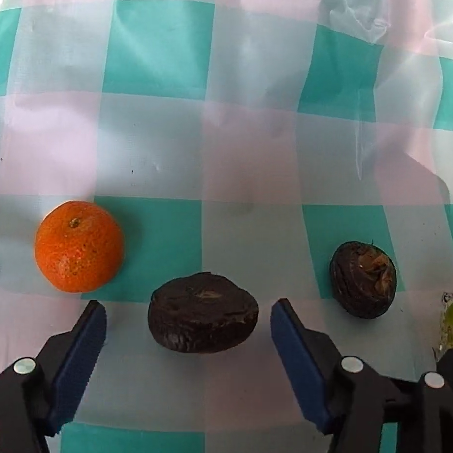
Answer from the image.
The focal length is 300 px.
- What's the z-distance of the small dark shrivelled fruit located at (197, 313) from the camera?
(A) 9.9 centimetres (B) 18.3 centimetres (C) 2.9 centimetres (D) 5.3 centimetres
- A
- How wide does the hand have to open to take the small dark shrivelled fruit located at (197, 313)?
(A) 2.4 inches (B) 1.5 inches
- B
